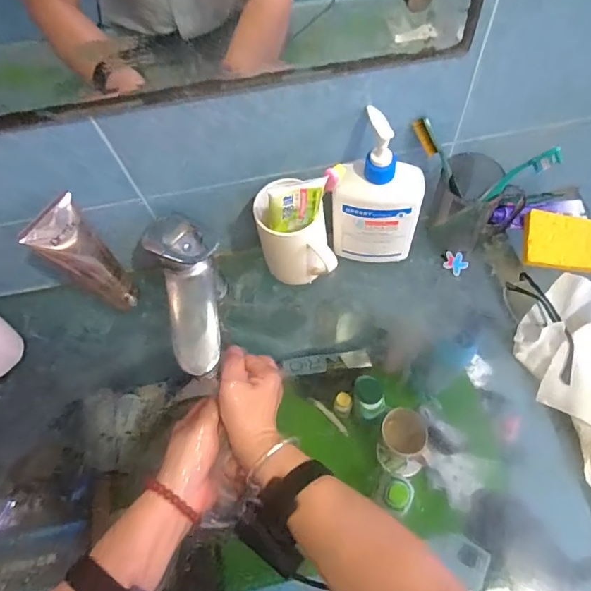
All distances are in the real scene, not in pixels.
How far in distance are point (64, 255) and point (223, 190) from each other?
0.543ft

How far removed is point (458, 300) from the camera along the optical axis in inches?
20.73

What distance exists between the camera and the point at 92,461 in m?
0.746

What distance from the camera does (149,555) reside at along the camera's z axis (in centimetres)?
39.1

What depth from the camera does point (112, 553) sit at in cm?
38.2

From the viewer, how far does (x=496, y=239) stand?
55.6cm

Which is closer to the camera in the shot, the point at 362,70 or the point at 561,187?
the point at 362,70

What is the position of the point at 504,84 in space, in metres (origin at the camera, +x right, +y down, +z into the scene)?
(0.201, -0.202, 0.400)

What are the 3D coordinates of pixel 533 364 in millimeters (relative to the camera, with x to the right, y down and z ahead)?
(262, 75, 459)

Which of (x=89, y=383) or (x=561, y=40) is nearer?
(x=561, y=40)

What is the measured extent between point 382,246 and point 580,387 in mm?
252

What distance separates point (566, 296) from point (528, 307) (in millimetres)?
46

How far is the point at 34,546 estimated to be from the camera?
59.4 cm

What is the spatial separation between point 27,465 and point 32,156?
0.338 metres

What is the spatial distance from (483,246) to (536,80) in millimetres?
211

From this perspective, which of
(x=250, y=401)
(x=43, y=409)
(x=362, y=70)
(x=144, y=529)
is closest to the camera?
(x=362, y=70)

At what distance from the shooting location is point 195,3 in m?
0.718

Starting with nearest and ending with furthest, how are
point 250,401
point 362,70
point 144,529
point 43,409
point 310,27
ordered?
point 362,70 → point 144,529 → point 250,401 → point 43,409 → point 310,27

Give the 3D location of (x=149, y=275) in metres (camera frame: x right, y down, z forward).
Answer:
(-0.177, -0.026, 0.557)

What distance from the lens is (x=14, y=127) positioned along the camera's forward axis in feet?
1.195

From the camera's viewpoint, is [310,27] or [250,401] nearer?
[250,401]

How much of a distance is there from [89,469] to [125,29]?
0.750m

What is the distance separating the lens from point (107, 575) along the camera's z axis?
14.72 inches
